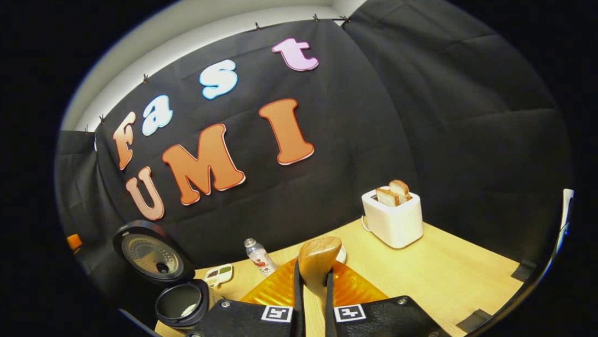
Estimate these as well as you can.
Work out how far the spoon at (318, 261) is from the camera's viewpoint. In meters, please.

0.102 m from the camera.

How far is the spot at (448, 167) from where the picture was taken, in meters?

Looks like 0.550 m.

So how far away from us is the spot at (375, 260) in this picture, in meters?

0.429 m, roughly.

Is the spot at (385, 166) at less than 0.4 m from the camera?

no

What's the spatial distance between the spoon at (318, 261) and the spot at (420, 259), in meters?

0.441 m or so.

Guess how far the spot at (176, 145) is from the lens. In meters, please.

Its depth is about 0.677 m.

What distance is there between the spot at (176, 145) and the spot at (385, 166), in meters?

1.004 m or so.

